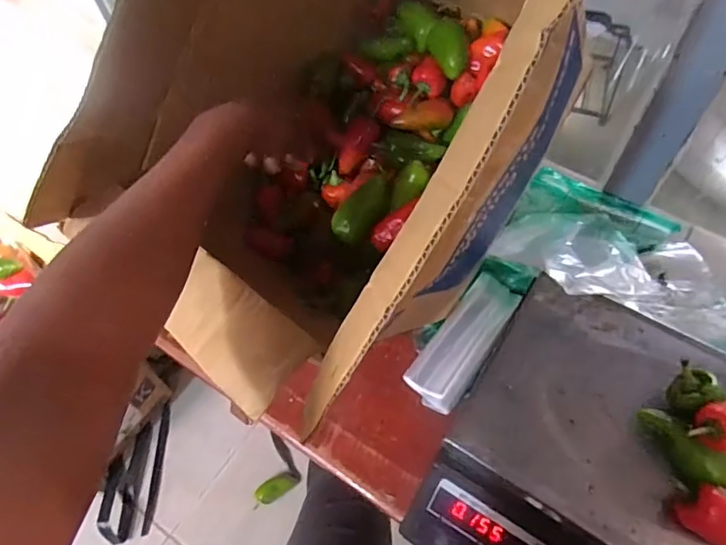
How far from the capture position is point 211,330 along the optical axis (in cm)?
40.3

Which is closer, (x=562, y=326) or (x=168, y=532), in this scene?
(x=562, y=326)

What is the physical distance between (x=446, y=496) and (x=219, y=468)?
0.657m

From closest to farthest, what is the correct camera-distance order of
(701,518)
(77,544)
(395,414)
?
(701,518)
(395,414)
(77,544)

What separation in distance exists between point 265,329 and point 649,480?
362mm

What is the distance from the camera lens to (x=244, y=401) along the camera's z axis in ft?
1.254

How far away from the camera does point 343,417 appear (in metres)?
0.616

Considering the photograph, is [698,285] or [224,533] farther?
[224,533]

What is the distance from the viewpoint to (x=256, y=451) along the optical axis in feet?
3.391

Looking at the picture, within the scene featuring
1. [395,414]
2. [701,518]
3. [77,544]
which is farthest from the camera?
[77,544]

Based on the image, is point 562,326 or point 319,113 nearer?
point 562,326

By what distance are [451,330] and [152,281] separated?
0.427 m

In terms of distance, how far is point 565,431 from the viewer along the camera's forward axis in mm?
488

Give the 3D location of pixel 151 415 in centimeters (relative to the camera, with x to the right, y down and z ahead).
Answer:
(-43.3, 29.4, 105.9)

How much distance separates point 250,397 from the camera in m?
0.381

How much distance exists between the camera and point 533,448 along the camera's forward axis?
0.483m

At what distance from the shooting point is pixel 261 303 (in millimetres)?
393

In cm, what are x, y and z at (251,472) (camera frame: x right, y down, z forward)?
(-22.0, 39.6, 102.2)

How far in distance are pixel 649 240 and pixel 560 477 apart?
0.386 metres

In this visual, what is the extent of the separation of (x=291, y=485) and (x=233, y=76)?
76.7cm

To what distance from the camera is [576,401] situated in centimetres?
50.2

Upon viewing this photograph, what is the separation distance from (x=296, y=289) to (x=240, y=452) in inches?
22.85

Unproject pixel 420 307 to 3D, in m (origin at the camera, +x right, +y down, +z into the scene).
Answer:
(0.060, 0.037, 0.546)
